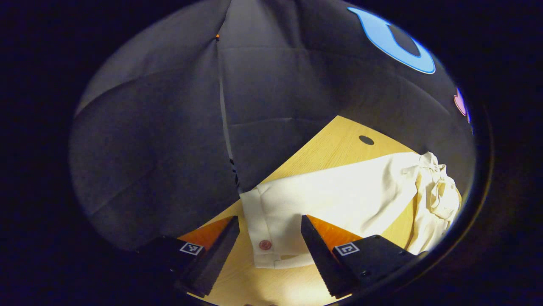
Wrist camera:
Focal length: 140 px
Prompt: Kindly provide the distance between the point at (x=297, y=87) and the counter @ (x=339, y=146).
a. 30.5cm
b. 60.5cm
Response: a. 30.5cm

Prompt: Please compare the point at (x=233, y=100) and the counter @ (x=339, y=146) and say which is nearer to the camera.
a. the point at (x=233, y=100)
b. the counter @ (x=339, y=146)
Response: b. the counter @ (x=339, y=146)

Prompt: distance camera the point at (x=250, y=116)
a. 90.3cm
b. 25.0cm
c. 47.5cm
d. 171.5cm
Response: c. 47.5cm

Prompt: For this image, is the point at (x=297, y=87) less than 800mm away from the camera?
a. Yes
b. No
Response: a. Yes

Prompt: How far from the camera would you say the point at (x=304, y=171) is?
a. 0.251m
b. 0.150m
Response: a. 0.251m

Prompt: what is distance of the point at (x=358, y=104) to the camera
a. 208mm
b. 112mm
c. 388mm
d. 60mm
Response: c. 388mm

